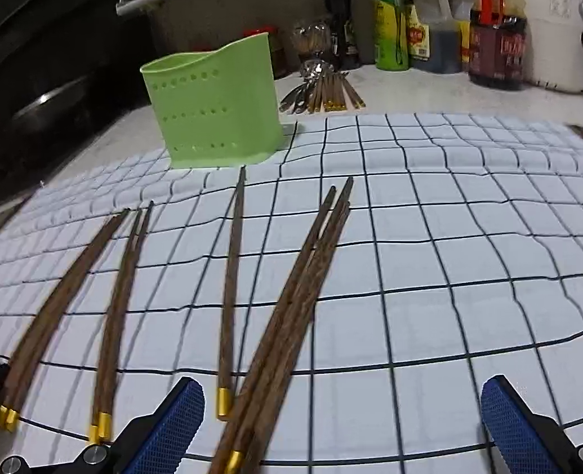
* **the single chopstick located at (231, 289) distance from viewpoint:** 0.217 m
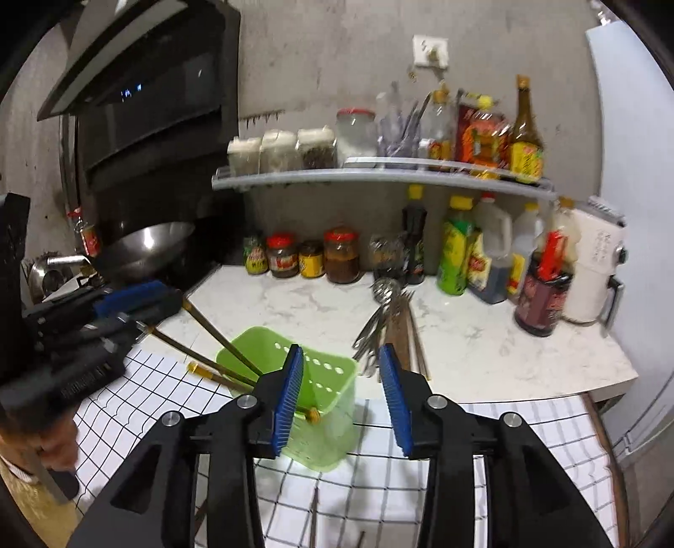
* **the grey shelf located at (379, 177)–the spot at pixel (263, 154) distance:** 0.276 m
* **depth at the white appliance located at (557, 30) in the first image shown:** 0.442 m
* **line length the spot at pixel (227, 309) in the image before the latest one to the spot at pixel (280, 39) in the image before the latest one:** 0.727 m
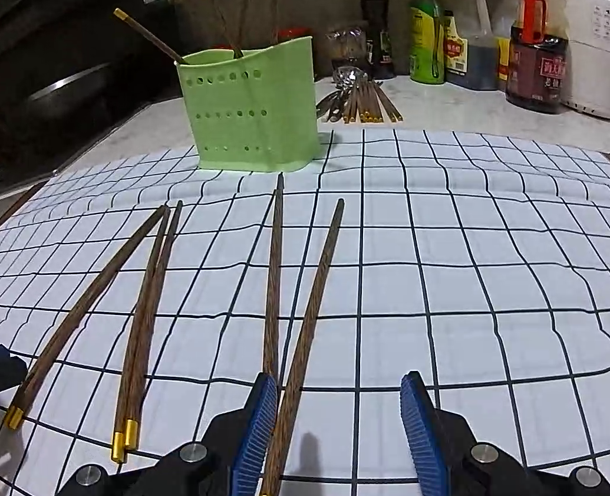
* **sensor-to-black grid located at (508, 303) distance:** 0.193 m
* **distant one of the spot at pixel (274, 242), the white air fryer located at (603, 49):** the white air fryer located at (603, 49)
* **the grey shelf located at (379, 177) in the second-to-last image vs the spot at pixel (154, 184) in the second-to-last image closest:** the grey shelf located at (379, 177) in the second-to-last image
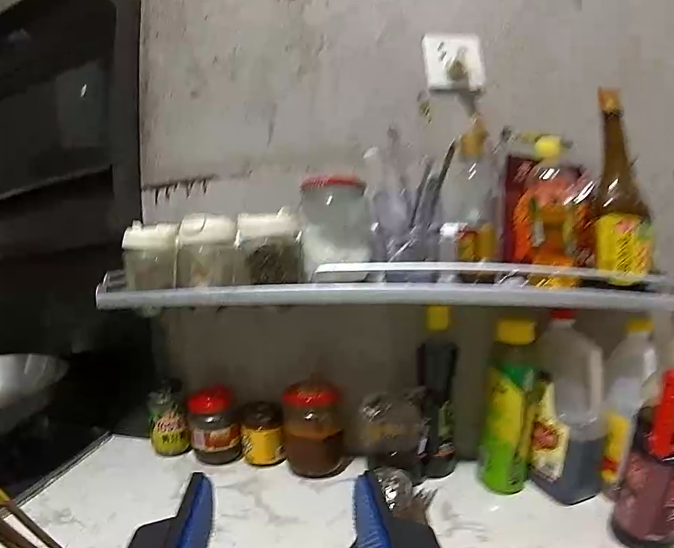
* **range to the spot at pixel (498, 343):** 0.587 m
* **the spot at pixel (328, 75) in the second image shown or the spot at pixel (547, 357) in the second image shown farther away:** the spot at pixel (328, 75) in the second image shown
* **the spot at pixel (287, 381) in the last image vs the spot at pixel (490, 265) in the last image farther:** the spot at pixel (287, 381) in the last image
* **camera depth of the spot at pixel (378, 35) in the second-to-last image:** 0.678 m
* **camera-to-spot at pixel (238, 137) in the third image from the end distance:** 0.590 m
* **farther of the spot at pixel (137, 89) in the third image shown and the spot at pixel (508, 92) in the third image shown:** the spot at pixel (137, 89) in the third image shown
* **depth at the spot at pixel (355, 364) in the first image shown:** 0.159 m
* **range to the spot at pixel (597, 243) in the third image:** 0.232 m
